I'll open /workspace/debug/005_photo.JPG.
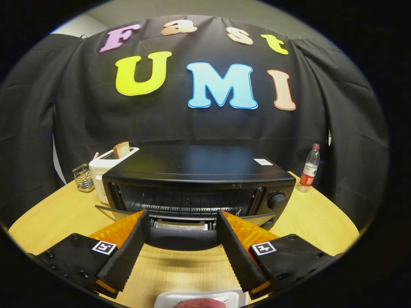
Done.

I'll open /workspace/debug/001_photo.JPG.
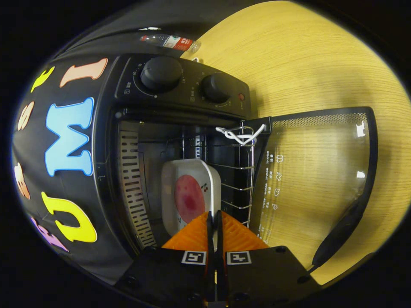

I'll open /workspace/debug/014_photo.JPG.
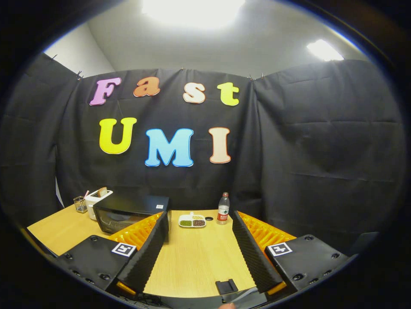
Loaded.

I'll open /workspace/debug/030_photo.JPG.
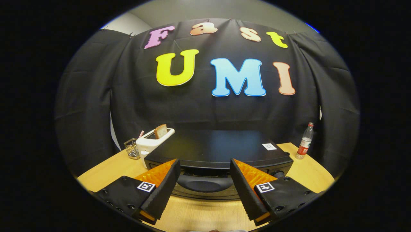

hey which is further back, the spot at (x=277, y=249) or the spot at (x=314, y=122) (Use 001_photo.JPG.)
The spot at (x=314, y=122).
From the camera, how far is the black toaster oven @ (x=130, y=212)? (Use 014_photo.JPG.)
Approximately 0.455 m.
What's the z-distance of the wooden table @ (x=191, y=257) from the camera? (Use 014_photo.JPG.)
Approximately 0.388 m.
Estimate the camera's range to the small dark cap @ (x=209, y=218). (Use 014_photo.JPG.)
Approximately 0.729 m.
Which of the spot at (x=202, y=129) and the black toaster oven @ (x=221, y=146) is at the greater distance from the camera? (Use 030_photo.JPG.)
The spot at (x=202, y=129).
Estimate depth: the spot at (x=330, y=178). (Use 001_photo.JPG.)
Approximately 0.105 m.
